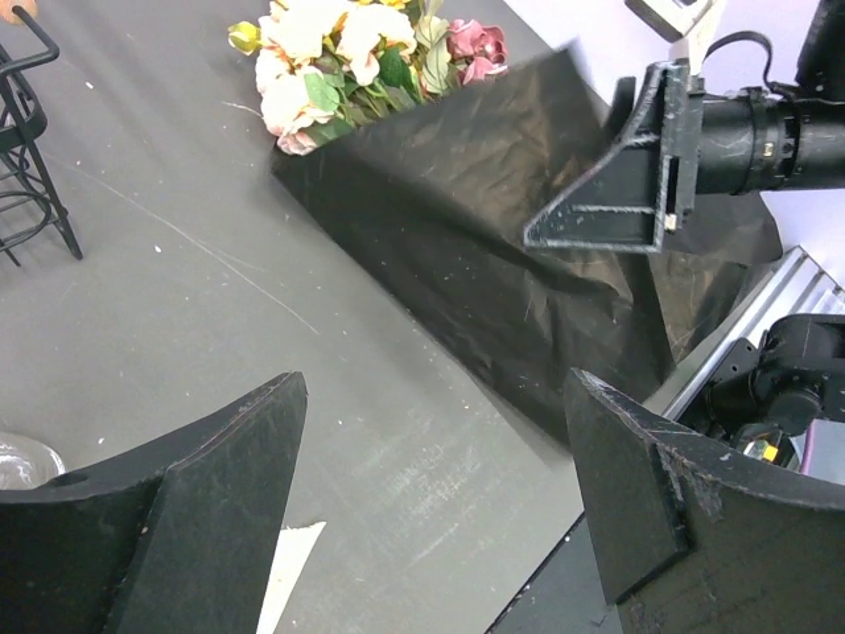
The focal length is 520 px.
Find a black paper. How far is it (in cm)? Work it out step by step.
Position in the image: (405, 214)
Edge pixels: (418, 319), (600, 128)
Apparent span = √((600 - 418)² + (319 - 128)²) = 264 px
True span ≈ 21.6 cm
Distance = focal length × true span / apparent span = 520 × 21.6 / 264 = 42.5 cm
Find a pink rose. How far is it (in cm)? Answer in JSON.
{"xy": [470, 40], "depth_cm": 56.7}
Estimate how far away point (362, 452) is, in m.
0.410
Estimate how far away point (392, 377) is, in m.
0.444
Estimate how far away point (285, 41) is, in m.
0.477
